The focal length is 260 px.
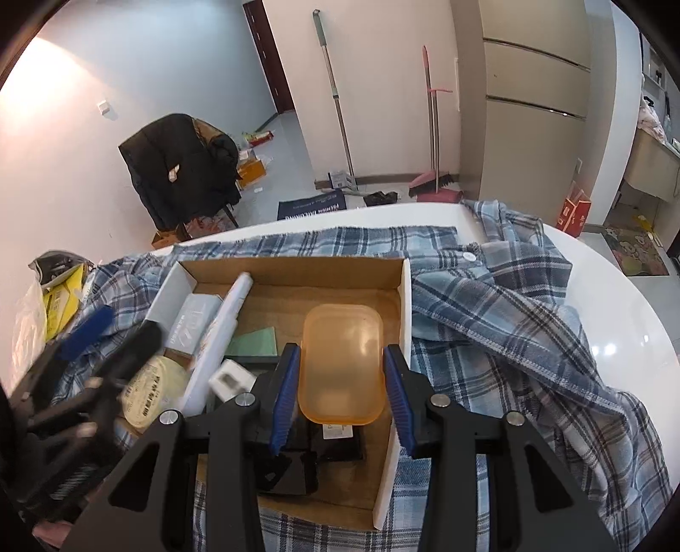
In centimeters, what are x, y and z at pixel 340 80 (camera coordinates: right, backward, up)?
(0.7, -109.8, 109.9)

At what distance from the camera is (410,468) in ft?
0.444

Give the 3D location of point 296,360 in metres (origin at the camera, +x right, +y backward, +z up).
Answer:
(-0.019, -0.111, -0.034)

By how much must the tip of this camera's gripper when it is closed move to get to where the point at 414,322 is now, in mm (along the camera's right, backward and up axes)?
(58, -68, 6)

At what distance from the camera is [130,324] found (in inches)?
10.51

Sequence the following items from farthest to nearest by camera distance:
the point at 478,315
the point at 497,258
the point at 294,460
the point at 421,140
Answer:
the point at 421,140 → the point at 497,258 → the point at 478,315 → the point at 294,460

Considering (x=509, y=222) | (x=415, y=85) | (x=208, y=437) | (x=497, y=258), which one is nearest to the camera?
(x=208, y=437)

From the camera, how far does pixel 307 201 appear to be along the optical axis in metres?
1.631

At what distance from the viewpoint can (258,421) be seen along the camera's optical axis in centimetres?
7.3

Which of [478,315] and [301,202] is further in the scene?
[301,202]

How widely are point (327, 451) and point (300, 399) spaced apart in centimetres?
5.9

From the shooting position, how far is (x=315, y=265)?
0.215 metres

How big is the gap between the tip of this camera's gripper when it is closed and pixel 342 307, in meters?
0.025

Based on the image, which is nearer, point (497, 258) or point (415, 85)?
point (497, 258)

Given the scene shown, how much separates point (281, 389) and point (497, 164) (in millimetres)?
1230

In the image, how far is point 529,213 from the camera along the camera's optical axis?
1053 mm

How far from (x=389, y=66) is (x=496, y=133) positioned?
2.206 feet

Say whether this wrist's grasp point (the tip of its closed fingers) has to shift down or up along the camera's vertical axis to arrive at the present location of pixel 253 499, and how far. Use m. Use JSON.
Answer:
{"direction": "down", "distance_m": 0.018}

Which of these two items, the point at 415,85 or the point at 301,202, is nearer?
the point at 415,85

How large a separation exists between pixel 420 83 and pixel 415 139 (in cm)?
36.0

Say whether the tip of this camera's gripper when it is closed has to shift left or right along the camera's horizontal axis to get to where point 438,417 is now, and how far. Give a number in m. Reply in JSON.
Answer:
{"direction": "right", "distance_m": 0.031}

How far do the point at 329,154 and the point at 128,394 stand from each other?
163.4 cm

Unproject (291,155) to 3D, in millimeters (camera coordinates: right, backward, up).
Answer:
(-456, -2264, 1234)

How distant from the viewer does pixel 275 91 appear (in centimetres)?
323.7

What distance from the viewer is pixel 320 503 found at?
13.0cm

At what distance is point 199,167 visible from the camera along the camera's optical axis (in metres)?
1.124

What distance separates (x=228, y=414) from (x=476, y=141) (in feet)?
4.338
